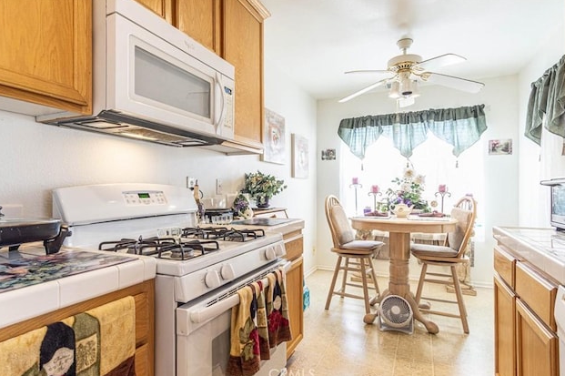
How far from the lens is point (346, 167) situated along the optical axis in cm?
439

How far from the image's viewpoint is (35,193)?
119cm

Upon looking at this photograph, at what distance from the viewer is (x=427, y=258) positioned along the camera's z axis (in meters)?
2.60

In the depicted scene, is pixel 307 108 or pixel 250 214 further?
pixel 307 108

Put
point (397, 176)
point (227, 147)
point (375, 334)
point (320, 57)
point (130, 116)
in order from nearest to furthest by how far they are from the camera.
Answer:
point (130, 116) < point (227, 147) < point (375, 334) < point (320, 57) < point (397, 176)

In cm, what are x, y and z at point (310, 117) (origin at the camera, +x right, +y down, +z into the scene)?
(39, -98, 435)

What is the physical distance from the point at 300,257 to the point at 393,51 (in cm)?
213

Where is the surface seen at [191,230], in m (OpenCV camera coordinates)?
(-0.47, 0.22, 1.60)

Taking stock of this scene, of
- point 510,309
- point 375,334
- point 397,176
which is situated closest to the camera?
point 510,309

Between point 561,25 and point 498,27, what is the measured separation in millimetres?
474

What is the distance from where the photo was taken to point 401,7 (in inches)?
87.2

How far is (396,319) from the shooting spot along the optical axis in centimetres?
248

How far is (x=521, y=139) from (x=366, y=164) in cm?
172

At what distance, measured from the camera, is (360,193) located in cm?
430

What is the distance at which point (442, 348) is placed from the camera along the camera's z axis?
2.26 meters

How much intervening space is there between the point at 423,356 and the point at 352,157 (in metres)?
2.73

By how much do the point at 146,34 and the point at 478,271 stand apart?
4.13 m

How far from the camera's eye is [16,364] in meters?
0.62

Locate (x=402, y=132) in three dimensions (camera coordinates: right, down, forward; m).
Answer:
(1.55, -0.72, 4.01)

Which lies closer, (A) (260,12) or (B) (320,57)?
(A) (260,12)

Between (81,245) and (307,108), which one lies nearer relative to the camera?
(81,245)

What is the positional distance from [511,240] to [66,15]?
1.98m

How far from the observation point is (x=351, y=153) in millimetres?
4341
